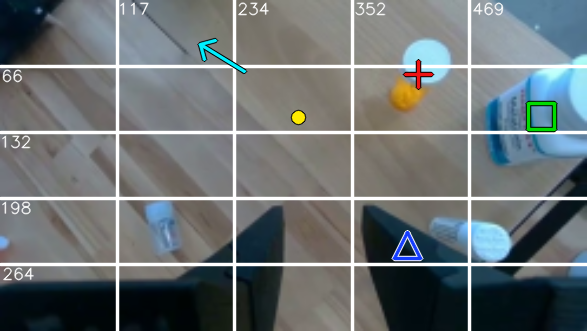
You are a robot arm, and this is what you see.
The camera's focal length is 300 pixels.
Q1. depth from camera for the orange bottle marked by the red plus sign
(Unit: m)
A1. 0.169 m

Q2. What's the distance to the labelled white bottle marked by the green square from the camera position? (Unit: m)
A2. 0.156 m

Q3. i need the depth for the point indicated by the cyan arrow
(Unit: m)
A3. 0.257 m

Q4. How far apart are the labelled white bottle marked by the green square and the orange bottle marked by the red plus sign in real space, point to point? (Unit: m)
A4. 0.068 m

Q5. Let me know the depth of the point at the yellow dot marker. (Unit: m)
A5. 0.239 m

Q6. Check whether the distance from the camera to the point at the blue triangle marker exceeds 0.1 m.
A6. No

